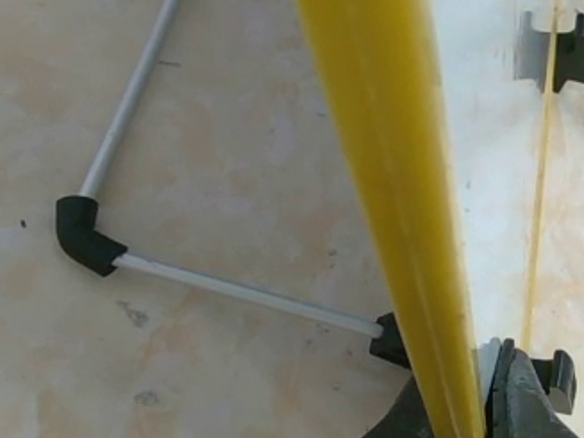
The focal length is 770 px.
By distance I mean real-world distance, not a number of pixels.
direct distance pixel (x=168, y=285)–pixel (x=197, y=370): 28 millimetres
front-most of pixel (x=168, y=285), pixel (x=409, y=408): Pixel (x=409, y=408)
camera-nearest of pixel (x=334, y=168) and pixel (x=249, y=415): Pixel (x=249, y=415)
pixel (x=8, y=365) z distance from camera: 226 millimetres
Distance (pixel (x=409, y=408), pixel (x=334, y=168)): 179 millimetres
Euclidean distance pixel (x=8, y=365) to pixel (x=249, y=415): 66 millimetres
